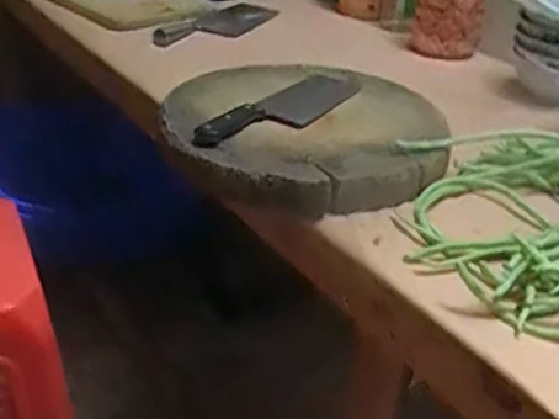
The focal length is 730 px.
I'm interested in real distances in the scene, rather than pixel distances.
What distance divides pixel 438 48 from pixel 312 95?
0.414 meters

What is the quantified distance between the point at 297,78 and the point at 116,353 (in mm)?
757

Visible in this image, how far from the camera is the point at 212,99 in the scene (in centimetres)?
90.7

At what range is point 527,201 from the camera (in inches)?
33.24

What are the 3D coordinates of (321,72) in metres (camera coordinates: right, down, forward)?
(0.062, -0.199, 1.055)

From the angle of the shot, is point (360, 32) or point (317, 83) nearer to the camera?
point (317, 83)

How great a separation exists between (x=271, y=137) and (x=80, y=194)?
2.002 ft

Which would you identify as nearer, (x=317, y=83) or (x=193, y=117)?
(x=193, y=117)

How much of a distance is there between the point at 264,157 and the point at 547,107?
0.525 metres

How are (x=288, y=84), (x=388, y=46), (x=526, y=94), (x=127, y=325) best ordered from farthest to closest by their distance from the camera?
(x=127, y=325) → (x=388, y=46) → (x=526, y=94) → (x=288, y=84)

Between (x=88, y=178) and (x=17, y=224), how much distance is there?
48.6 centimetres

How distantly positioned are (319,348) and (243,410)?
181 mm

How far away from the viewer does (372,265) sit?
2.447 feet

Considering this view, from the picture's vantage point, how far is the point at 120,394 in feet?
4.544

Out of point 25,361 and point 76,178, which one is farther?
point 76,178

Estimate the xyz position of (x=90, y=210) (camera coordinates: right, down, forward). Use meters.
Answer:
(-0.366, 0.001, 1.404)

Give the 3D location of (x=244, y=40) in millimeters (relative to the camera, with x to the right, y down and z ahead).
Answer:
(-61, -295, 1269)

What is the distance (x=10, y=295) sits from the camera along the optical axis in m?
0.858

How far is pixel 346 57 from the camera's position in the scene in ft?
4.254

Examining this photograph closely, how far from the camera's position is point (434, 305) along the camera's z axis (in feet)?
2.377

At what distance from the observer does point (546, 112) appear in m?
1.157

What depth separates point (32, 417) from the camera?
871 mm

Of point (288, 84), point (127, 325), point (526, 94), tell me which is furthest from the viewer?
point (127, 325)
